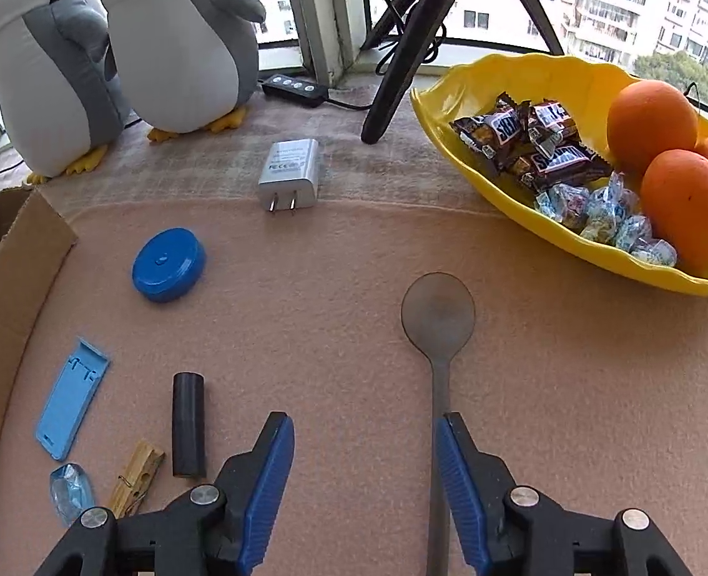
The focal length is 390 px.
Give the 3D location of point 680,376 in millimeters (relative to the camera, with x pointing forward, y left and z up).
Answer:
(153, -182, -44)

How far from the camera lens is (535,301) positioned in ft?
0.615

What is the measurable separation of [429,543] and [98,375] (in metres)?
0.205

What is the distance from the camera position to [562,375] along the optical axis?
0.543ft

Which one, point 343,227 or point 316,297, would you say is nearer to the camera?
point 316,297

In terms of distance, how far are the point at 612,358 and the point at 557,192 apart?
0.098m

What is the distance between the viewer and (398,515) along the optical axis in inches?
5.65

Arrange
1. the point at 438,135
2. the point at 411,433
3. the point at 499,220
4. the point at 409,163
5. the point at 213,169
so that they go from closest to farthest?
the point at 411,433
the point at 438,135
the point at 499,220
the point at 409,163
the point at 213,169

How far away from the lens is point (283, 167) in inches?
9.07

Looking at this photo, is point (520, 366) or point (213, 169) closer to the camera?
point (520, 366)

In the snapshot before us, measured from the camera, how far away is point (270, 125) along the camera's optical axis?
0.299 meters

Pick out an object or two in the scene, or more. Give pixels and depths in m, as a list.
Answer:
- yellow dish (487, 182): 0.163 m
- wooden clothespin (136, 479): 0.150 m
- white charger (289, 167): 0.230 m
- blue round lid (167, 265): 0.214 m
- black tripod (424, 14): 0.195 m
- metal spoon (440, 363): 0.175 m

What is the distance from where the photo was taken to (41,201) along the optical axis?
0.718 ft

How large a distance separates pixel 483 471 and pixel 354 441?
0.090m

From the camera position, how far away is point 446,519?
0.138 meters

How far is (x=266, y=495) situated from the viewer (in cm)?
8.0

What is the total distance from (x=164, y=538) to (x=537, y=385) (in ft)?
0.542

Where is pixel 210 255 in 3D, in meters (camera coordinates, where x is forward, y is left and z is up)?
(0.230, 0.090, 0.022)
